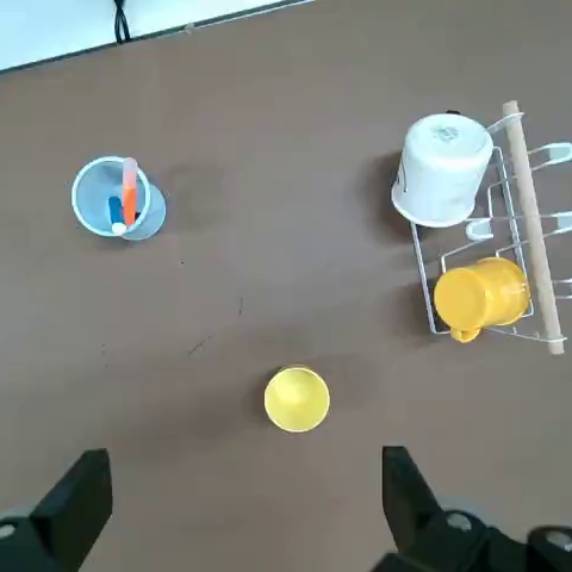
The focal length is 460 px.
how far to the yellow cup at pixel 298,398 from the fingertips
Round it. 43 centimetres
